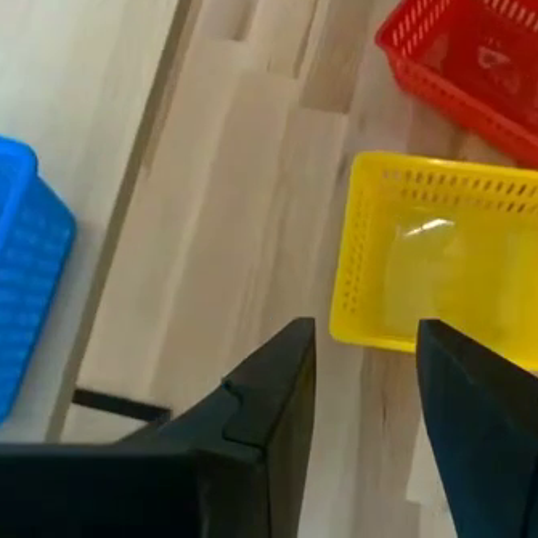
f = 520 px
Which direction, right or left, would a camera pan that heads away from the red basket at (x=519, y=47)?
Left
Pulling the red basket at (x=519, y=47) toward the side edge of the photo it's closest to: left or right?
Right
